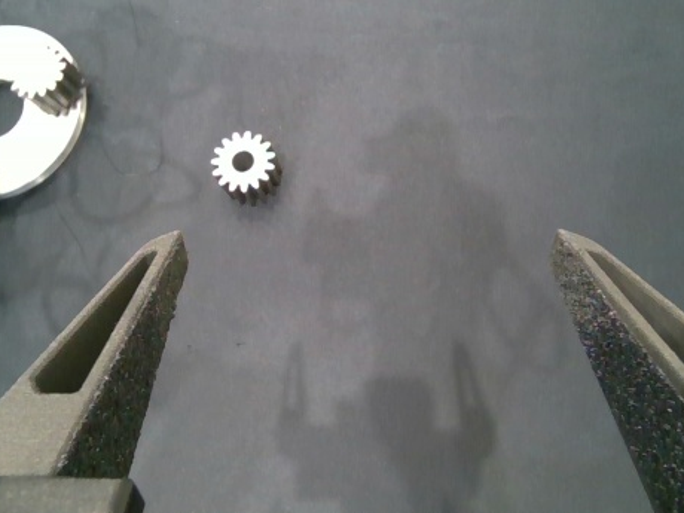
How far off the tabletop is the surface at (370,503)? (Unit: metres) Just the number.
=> 0.000
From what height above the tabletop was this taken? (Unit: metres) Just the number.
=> 0.312
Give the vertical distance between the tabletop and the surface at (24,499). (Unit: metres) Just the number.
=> 0.249
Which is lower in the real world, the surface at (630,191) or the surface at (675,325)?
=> surface at (630,191)
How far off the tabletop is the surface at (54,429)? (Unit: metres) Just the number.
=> 0.242
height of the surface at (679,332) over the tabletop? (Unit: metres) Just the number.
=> 0.215
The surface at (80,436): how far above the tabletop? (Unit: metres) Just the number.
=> 0.241
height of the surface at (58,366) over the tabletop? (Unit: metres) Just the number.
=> 0.233
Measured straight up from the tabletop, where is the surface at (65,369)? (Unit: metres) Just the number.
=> 0.231
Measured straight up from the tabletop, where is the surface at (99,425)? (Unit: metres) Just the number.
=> 0.235
